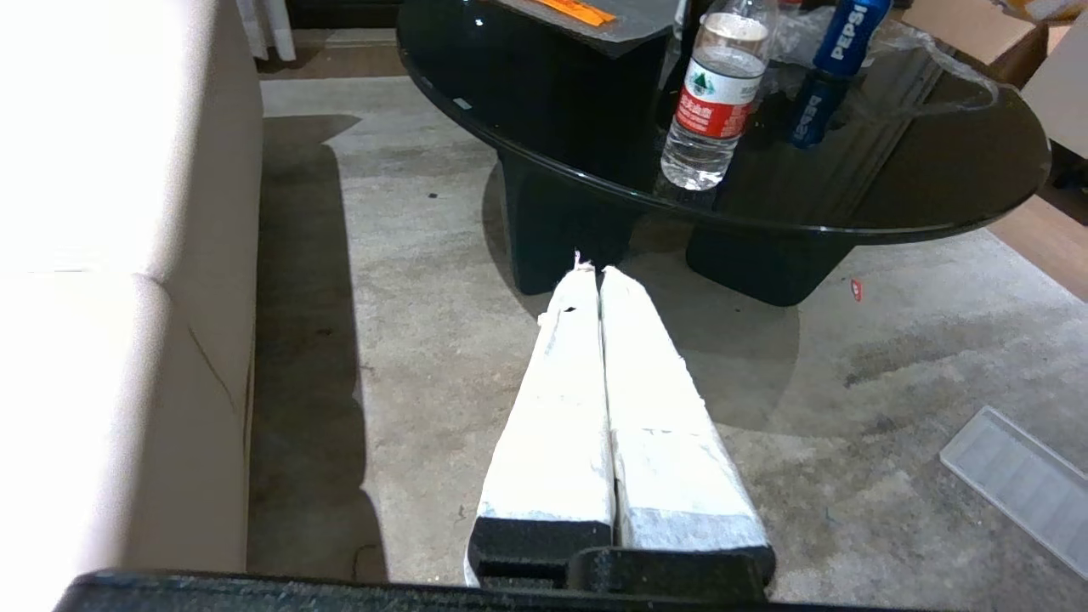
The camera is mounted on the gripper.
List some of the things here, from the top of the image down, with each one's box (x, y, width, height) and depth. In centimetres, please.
- clear plastic water bottle: [661, 0, 117, 190], 46.2 cm
- white sofa: [0, 0, 262, 612], 50.8 cm
- clear plastic bag: [765, 7, 242, 113], 79.8 cm
- cardboard box: [1023, 12, 65, 146], 151.1 cm
- blue Pepsi can: [787, 71, 63, 78], 75.3 cm
- clear plastic tray: [940, 406, 148, 173], 86.5 cm

